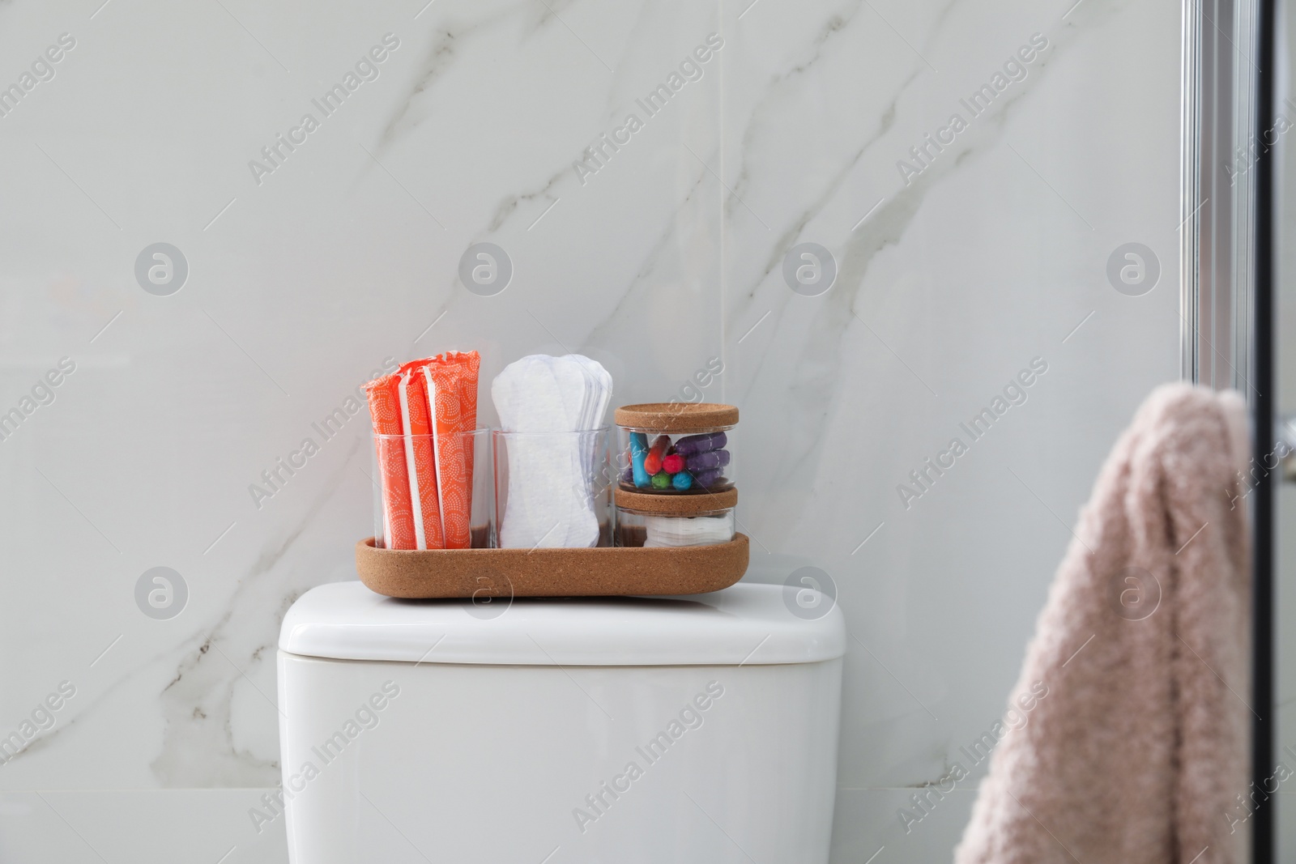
Give your best guess for how wide the white sanitary pad at pixel column 550, row 447 is. [centimetres] Reply in plain English.
I'd say 6.3 centimetres.
From end to end, how long is the orange packaging at pixel column 428, row 449 (centimetres)? Reply in plain English.
Roughly 13.3 centimetres.
Give an estimate of the overall length of the white sanitary pad at pixel column 550, row 447. [centimetres] Reply in plain English.
That's around 13.3 centimetres.
which is larger the toilet tank lid at pixel column 567, row 628 or the cork tray at pixel column 550, row 569
Reply in plain English.
the toilet tank lid
To grasp the glass jar at pixel column 675, row 449, what opening width is needed (centimetres)? Reply in plain English.
Something like 7.8 centimetres.
Tell me how far it is between the toilet tank lid at pixel column 567, row 628 and the white sanitary pad at pixel column 550, row 447. [centimetres] Reply in plain English.
Close to 13.0 centimetres.
How far does the glass jar at pixel column 675, row 449 sit from the cork tray at pixel column 550, row 569 (centimetres)? Reply in plain English.
They're about 12.1 centimetres apart.
